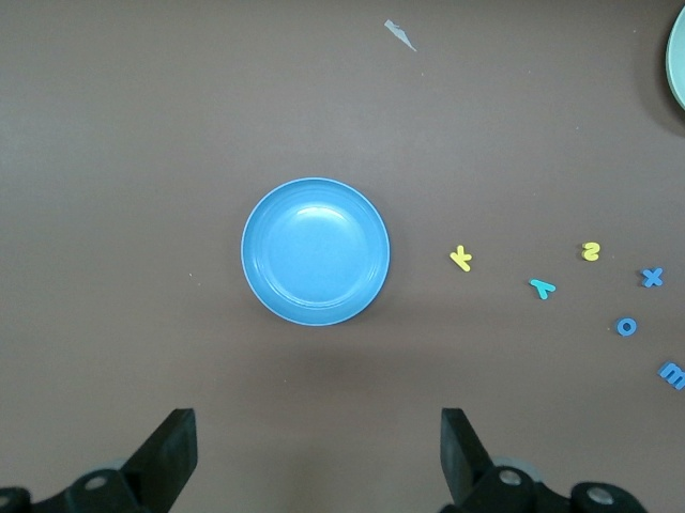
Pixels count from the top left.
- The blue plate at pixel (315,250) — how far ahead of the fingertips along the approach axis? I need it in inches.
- 16.0 in
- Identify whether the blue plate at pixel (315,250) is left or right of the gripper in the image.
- Left
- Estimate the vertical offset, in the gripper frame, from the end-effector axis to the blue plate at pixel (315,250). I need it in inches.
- 1.6 in up
